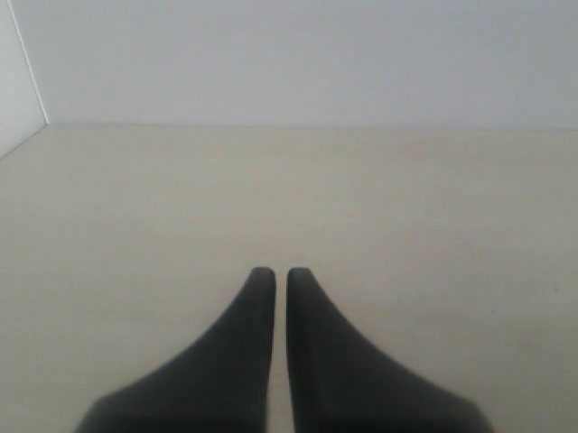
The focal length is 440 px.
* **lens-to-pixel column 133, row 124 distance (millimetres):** 733
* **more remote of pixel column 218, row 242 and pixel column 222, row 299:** pixel column 218, row 242
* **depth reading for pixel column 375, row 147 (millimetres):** 632
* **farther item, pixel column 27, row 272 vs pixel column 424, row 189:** pixel column 424, row 189
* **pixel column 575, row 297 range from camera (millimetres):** 374
